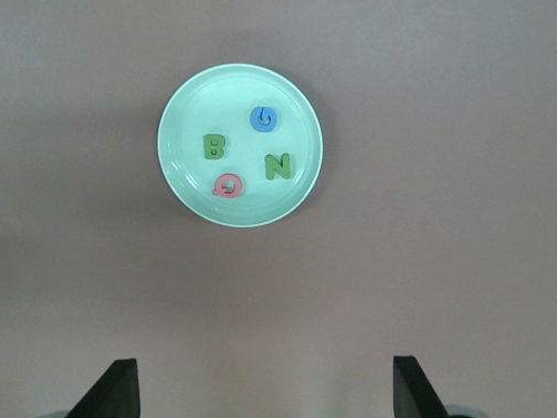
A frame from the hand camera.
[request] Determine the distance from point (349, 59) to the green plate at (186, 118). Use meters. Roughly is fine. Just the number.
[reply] 0.21
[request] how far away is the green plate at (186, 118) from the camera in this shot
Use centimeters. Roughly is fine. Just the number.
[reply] 53
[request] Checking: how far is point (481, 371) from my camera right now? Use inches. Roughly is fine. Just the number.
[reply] 25
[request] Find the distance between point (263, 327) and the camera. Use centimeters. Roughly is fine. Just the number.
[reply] 63
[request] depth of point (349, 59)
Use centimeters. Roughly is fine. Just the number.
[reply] 51
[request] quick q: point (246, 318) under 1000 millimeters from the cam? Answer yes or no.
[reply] yes
